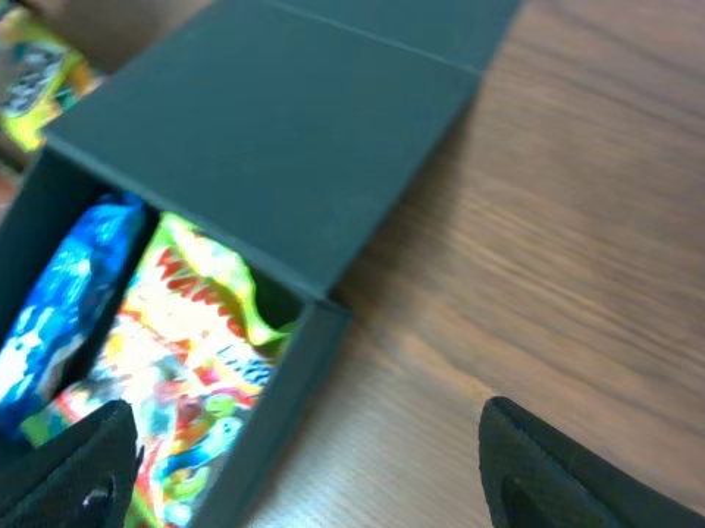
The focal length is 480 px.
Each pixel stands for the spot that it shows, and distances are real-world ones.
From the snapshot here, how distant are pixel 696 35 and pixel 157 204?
0.31 metres

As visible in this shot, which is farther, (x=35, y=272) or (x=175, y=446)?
(x=35, y=272)

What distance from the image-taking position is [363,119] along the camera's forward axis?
279 mm

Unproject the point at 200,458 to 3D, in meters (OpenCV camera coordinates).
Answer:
(-0.086, 0.111, 0.263)

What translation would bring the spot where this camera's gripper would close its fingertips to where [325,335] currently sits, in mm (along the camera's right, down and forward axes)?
(-5, 4, 163)

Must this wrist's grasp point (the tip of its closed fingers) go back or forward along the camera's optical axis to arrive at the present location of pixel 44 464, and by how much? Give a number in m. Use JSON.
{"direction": "back", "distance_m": 0.032}

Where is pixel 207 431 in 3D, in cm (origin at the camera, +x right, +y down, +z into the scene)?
(-8.4, 9.7, 26.9)

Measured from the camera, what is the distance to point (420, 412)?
275mm

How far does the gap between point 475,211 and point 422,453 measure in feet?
0.47

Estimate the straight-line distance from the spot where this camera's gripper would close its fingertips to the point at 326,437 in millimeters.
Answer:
200

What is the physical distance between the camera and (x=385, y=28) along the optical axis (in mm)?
317

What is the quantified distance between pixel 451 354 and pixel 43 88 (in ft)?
1.13

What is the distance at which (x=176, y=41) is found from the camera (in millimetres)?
309

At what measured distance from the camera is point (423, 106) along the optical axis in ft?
0.94

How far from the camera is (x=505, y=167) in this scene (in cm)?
29.0

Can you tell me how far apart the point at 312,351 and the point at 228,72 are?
0.18 m

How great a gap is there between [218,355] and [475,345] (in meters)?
0.15

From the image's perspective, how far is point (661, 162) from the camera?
0.903 ft

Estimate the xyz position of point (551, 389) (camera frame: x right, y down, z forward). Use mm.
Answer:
(105, 67, 266)

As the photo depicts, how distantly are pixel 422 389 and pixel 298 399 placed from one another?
7.2cm

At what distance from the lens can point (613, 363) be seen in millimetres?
263

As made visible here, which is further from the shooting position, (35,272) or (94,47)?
(94,47)

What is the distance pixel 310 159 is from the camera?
0.26 meters

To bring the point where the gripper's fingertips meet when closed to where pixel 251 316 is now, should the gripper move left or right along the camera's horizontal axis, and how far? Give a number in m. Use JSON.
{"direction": "left", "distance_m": 0.048}

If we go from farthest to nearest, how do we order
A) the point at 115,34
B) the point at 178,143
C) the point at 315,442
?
1. the point at 115,34
2. the point at 315,442
3. the point at 178,143

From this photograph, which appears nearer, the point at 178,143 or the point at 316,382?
the point at 178,143

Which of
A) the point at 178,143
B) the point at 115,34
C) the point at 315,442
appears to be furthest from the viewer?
the point at 115,34
